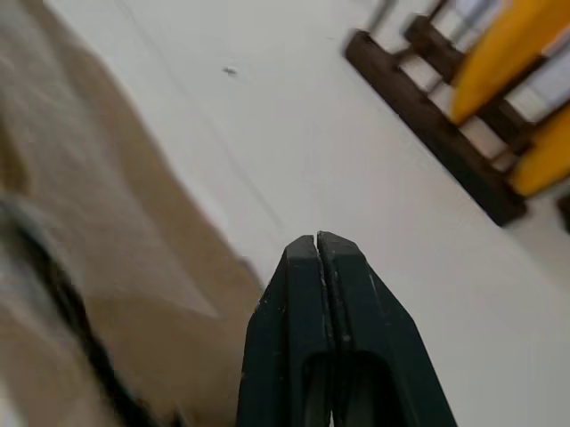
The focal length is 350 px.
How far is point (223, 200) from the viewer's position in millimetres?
211

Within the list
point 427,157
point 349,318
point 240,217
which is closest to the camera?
point 349,318

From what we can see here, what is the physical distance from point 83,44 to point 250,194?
0.15m

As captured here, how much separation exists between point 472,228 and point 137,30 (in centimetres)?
29.2

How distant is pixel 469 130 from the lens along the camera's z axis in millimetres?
316

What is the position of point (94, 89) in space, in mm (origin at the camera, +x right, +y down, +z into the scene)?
(-113, -76, 212)

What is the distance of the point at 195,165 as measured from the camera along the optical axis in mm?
215

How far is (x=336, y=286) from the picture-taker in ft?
0.23

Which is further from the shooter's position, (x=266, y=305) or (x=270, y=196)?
(x=270, y=196)

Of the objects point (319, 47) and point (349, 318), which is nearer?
point (349, 318)

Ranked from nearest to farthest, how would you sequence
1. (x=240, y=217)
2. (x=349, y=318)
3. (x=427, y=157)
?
(x=349, y=318) → (x=240, y=217) → (x=427, y=157)

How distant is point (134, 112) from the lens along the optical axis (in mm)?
216

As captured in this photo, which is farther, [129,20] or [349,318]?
[129,20]

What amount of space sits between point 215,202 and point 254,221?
0.084ft

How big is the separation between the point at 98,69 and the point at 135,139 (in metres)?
0.06

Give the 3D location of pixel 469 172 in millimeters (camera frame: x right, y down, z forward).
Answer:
(153, -34, 282)

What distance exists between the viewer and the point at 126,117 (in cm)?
21.2

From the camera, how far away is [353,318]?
62mm

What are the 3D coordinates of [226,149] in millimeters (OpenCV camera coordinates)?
(-35, -42, 229)

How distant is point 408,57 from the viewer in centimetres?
33.5

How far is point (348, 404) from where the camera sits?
2.49 inches

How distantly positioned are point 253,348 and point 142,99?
0.20m
